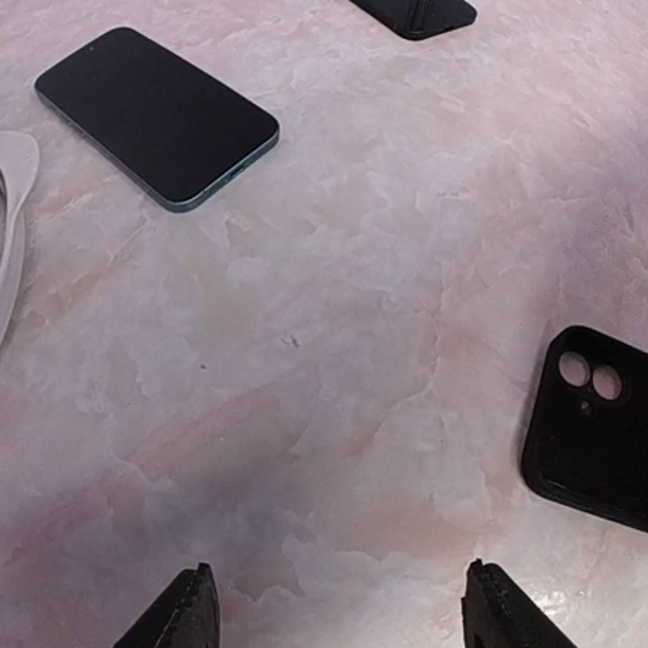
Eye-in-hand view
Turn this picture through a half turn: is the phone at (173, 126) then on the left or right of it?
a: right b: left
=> a
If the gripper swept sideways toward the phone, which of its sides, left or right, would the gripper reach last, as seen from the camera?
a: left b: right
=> a
